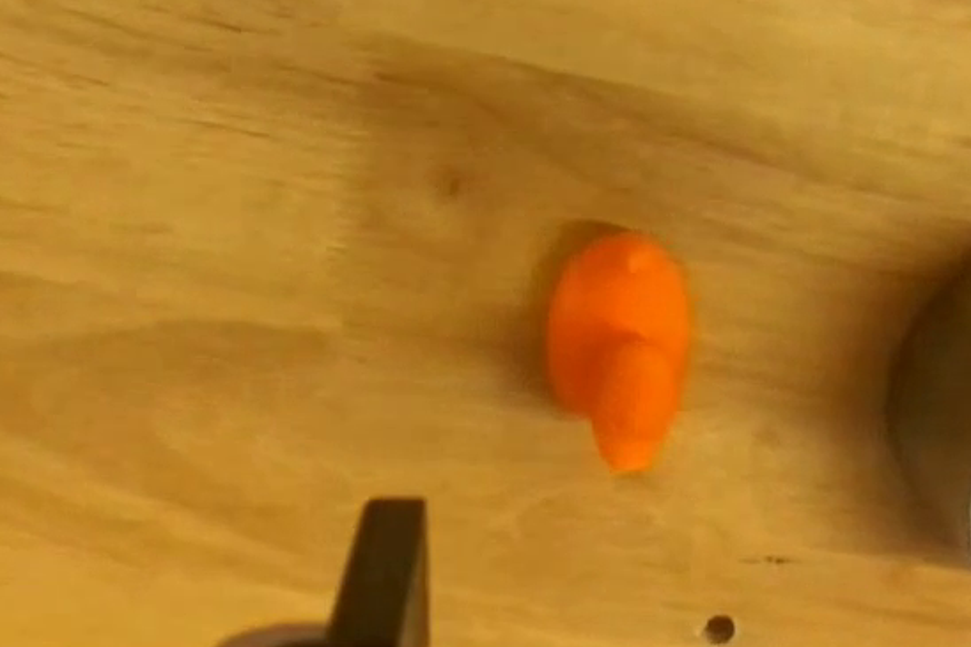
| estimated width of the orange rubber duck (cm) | 3 |
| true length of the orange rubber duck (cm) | 6 |
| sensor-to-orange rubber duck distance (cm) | 32 |
